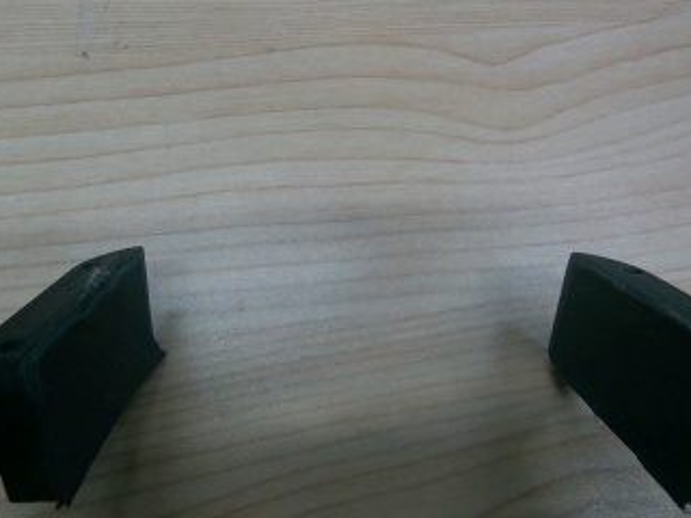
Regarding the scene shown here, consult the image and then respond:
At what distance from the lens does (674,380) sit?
6.8cm

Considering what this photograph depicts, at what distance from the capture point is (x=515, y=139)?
5.15 inches

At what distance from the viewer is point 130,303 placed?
79mm

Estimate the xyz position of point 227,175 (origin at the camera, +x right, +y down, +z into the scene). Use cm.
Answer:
(-3.1, -2.2, 12.0)

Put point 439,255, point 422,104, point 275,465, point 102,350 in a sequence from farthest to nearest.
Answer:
point 422,104 → point 439,255 → point 275,465 → point 102,350

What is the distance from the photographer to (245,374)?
0.10 meters

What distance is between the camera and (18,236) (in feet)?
0.35

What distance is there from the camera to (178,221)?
113 mm

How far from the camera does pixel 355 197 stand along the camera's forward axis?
0.12 metres

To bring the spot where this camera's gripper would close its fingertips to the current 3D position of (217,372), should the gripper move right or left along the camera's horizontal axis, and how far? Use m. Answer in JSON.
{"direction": "left", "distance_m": 0.028}

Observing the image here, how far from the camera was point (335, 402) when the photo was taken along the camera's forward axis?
9.7 centimetres

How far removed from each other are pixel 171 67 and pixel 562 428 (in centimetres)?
13.6

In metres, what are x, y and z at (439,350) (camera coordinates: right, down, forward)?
(0.020, 0.020, 0.104)

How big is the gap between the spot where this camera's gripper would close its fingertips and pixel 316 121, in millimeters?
49

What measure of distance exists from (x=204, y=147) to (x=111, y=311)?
63 millimetres

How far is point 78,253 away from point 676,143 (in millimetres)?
159

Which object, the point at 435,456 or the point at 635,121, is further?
the point at 635,121

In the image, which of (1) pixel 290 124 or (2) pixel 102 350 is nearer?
(2) pixel 102 350

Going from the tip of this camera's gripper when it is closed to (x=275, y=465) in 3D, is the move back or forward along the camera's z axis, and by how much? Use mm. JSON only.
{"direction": "back", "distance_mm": 22}

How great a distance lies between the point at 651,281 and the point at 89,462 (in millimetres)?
92

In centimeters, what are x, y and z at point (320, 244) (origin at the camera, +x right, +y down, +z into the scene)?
(-0.6, -0.3, 11.3)

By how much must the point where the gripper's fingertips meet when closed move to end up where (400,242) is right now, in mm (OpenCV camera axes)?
(13, -11, 1)

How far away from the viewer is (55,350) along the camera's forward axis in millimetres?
59

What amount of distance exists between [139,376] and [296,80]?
0.09 m

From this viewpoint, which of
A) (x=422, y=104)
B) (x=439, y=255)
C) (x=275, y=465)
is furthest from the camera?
(x=422, y=104)

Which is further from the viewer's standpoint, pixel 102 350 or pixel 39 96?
pixel 39 96
